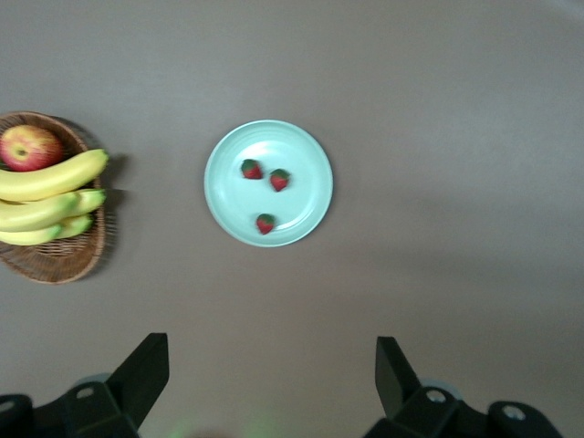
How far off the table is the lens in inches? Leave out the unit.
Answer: 22.8
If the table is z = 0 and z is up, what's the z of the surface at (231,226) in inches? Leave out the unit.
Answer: 0.7
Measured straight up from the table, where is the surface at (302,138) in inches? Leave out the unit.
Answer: 0.7
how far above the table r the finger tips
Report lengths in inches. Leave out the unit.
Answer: 17.0
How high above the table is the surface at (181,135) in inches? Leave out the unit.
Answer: 0.0
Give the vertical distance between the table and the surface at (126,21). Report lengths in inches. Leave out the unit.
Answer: 0.0
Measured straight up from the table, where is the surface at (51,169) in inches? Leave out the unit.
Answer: 2.9
